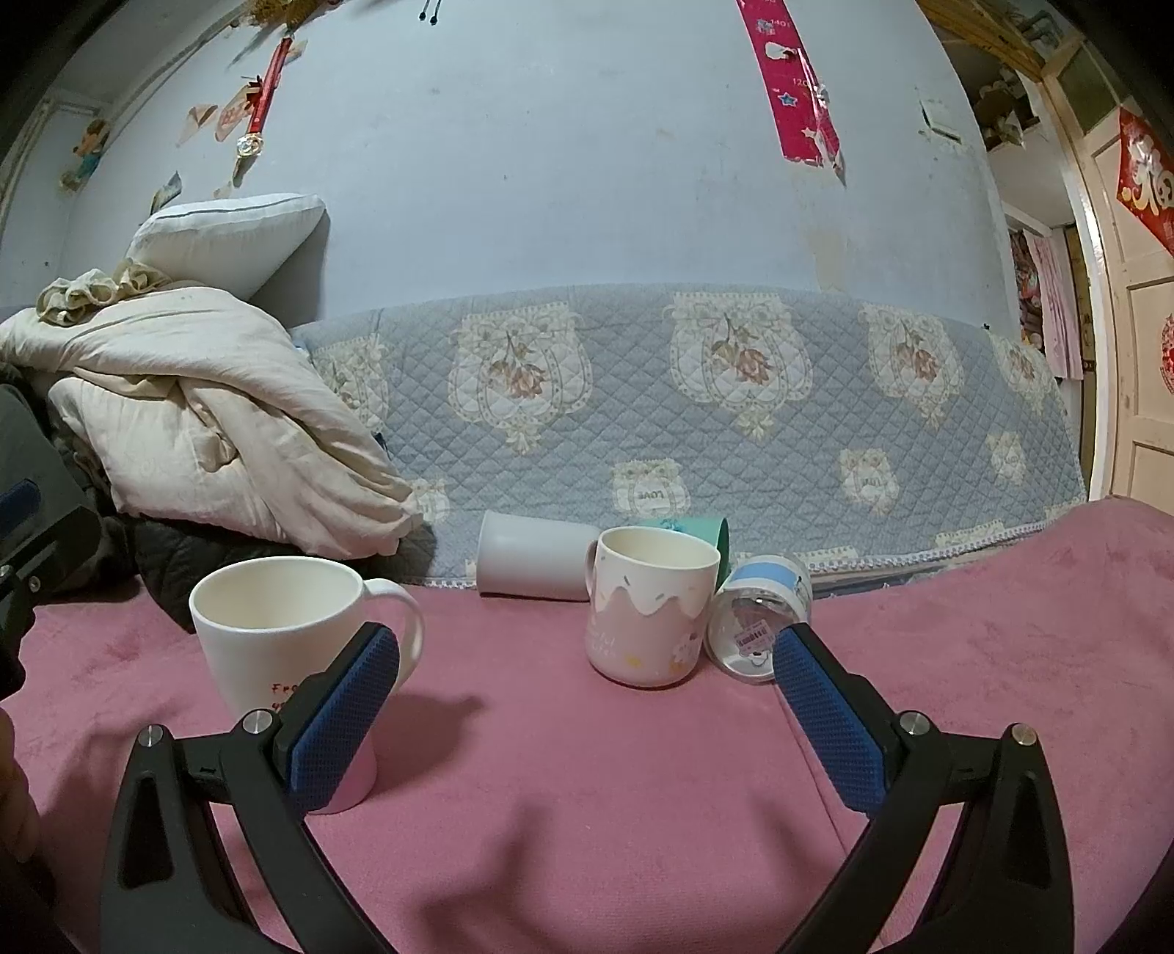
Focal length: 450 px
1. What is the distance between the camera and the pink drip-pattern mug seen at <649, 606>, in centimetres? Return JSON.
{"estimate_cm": 26.0}
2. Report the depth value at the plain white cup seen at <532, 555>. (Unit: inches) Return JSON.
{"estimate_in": 15.5}
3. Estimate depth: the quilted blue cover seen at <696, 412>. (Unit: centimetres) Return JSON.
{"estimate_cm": 53.4}
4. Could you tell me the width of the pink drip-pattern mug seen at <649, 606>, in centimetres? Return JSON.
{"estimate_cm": 7.6}
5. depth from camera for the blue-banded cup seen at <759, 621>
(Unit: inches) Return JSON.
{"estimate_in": 11.8}
